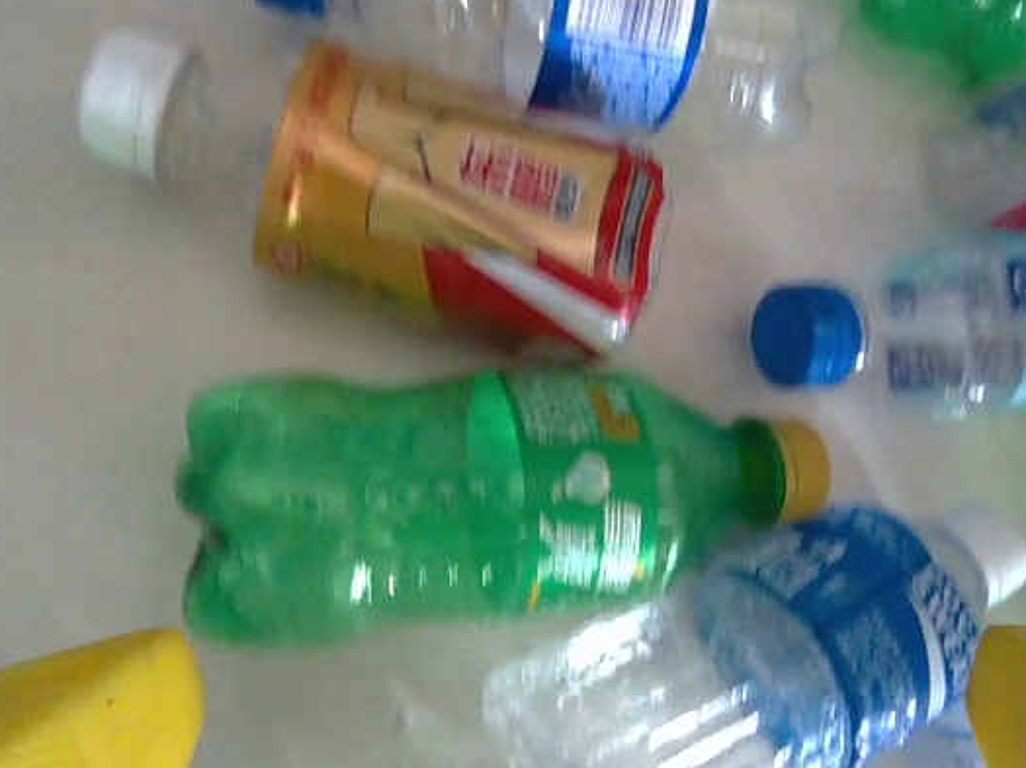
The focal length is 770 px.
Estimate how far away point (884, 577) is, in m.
0.19
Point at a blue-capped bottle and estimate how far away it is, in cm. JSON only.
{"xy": [995, 319], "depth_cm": 22.1}
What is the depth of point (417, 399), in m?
0.17
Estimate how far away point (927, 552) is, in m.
0.20
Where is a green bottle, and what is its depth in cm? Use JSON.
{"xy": [487, 495], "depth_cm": 16.1}
